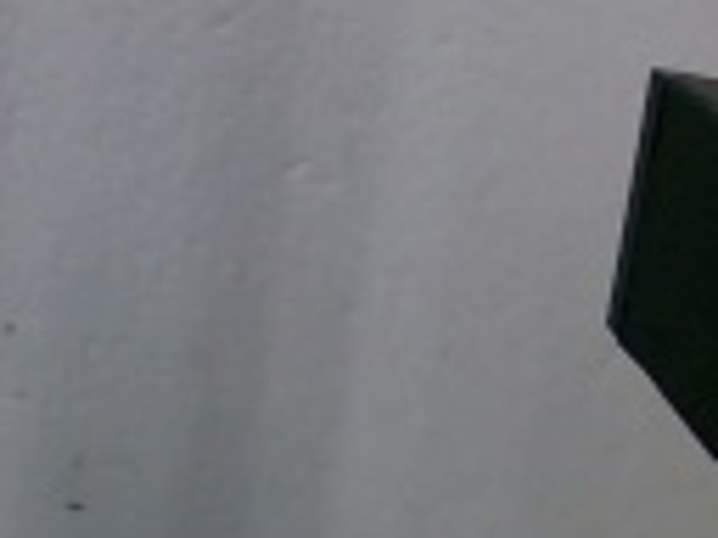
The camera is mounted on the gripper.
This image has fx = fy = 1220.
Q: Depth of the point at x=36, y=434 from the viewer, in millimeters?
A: Estimated at 196mm.
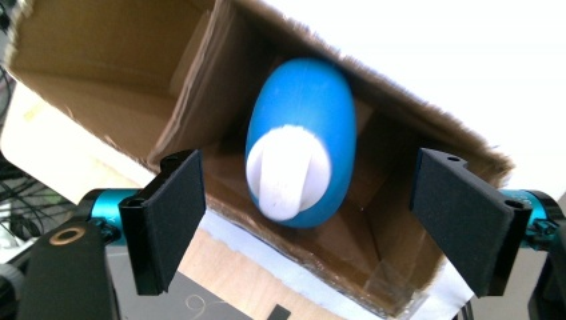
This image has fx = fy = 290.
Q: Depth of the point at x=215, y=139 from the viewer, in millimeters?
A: Estimated at 246mm.
